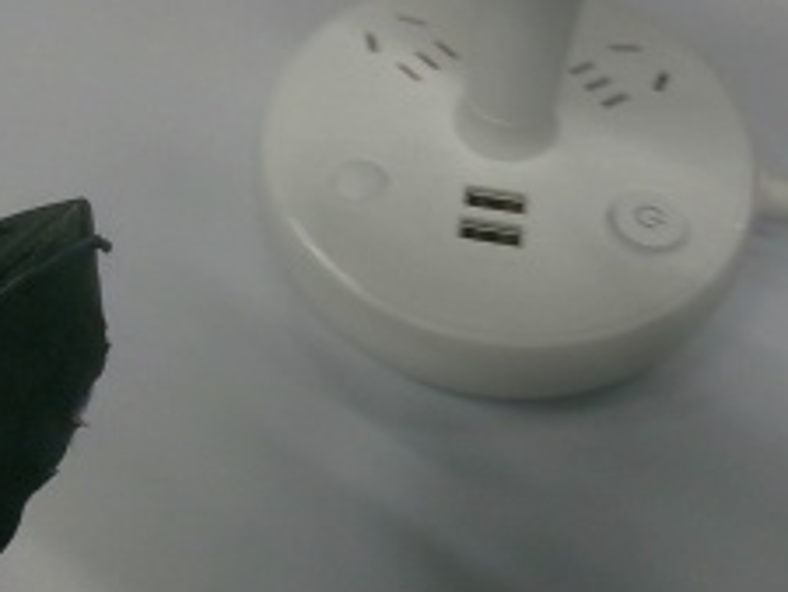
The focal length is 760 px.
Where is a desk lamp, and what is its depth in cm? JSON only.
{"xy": [516, 183], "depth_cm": 17.0}
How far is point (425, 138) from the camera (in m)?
0.18
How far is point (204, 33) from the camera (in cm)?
24.4
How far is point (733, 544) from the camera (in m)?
0.15
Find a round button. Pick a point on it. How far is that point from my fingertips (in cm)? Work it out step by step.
Where the fingertips would meet: at (444, 233), depth ≈ 11.2 cm
Round button: at (649, 222), depth ≈ 16.3 cm
Ahead = object depth - fingertip depth = 16.3 - 11.2 = 5.1 cm
Right of the fingertips ≈ 4.8 cm
Down from the fingertips ≈ 0.1 cm
Distance = √(ahead² + right² + down²) = √(5.1² + 4.8² + 0.1²) = 7.0 cm
